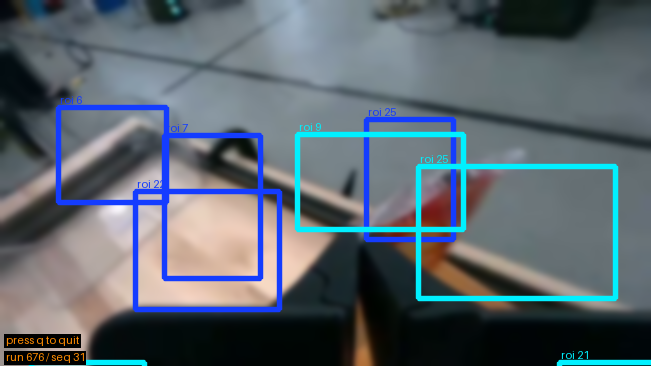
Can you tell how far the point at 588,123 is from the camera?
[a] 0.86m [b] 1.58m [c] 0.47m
b
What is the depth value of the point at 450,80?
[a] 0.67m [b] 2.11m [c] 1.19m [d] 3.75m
b
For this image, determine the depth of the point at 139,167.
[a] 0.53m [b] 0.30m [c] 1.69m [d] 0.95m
a
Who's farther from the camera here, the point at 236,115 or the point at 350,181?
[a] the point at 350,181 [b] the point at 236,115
b
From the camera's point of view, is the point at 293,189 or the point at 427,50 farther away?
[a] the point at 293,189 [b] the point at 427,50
b
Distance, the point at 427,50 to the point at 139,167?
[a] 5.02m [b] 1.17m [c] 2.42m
c
